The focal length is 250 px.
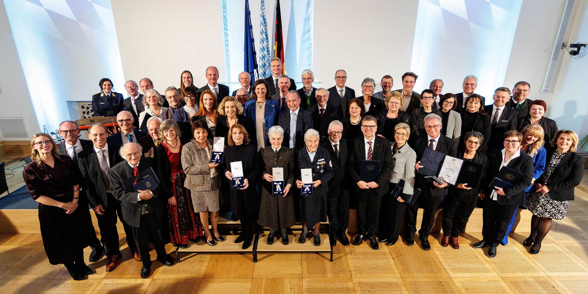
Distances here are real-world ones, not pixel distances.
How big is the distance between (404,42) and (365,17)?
1.04 m

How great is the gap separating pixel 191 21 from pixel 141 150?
13.7 ft

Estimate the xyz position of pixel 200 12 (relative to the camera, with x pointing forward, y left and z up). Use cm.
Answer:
(554, 205, 296)

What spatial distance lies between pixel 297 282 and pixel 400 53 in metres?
5.23

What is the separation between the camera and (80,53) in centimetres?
591

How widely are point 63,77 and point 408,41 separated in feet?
26.7

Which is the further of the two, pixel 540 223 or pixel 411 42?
pixel 411 42

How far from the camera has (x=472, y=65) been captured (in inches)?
238

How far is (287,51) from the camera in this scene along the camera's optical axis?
6316mm

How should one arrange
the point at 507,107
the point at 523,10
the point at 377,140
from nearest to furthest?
the point at 377,140
the point at 507,107
the point at 523,10

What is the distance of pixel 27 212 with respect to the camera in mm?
3592

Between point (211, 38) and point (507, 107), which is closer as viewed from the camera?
point (507, 107)

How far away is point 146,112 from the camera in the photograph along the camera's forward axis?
3539mm

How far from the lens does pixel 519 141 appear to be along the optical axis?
111 inches

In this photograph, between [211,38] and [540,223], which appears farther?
[211,38]

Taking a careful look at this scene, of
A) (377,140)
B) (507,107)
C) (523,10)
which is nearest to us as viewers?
(377,140)

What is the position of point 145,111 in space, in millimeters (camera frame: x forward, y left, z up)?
(3568, 2111, 497)

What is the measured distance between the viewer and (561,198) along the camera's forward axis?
3.03 m

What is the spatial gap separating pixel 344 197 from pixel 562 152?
258cm

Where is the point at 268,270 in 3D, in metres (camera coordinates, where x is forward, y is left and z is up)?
(2.97, 0.30, -1.46)

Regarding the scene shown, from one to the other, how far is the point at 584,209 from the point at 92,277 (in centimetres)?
748

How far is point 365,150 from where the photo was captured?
119 inches

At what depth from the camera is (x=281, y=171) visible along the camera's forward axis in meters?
2.74
